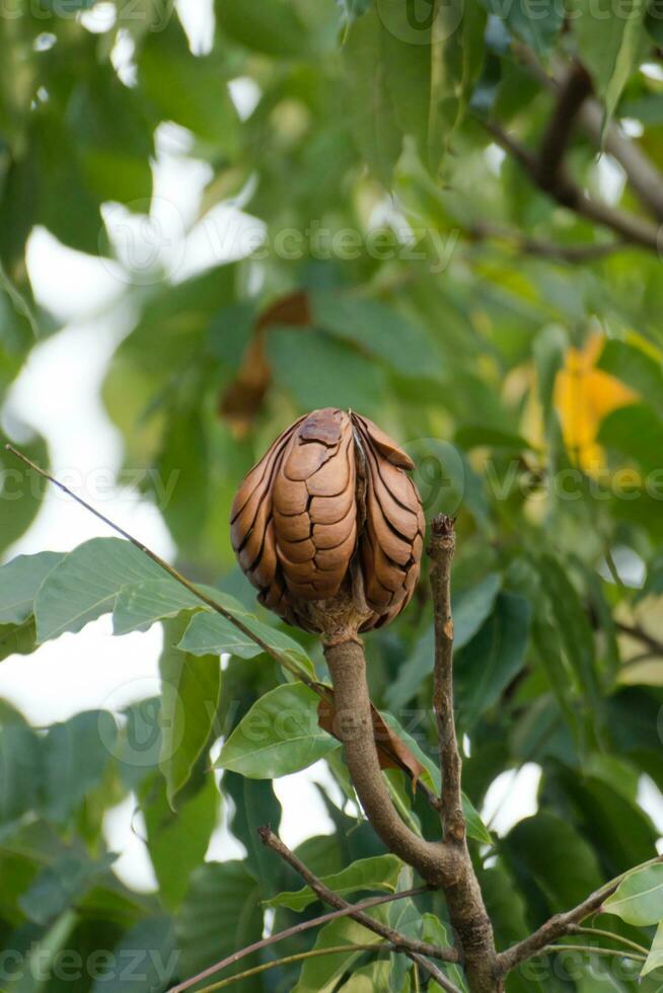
Question: How broad is the brown seed pod at [332, 525]? I need it in m. A rough figure will do.
Answer: Approximately 0.06m

Question: Can the hand, opened 0.03m, get around the green leaf at [186, 706]? (yes/no)
Answer: Yes

Question: How long is the thin twig at [446, 676] in reality? I need it in m. A rough figure will do.
Answer: Approximately 0.08m

Question: Okay, the brown seed pod at [332, 525] versus the green leaf at [186, 706]: which one's closer to the camera?
Answer: The brown seed pod

